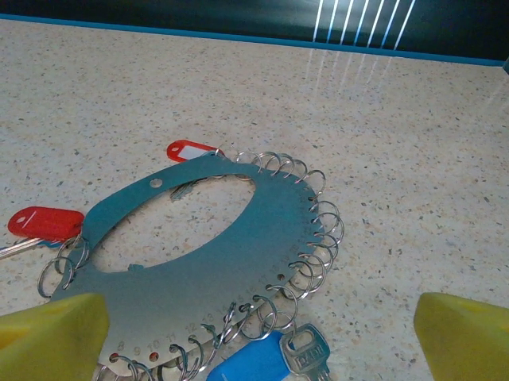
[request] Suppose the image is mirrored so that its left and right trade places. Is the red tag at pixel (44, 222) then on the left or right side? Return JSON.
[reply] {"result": "right"}
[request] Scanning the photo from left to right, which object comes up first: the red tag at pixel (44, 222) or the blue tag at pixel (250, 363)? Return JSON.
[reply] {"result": "the red tag"}
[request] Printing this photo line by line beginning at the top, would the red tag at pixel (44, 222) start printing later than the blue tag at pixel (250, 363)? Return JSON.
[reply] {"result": "no"}
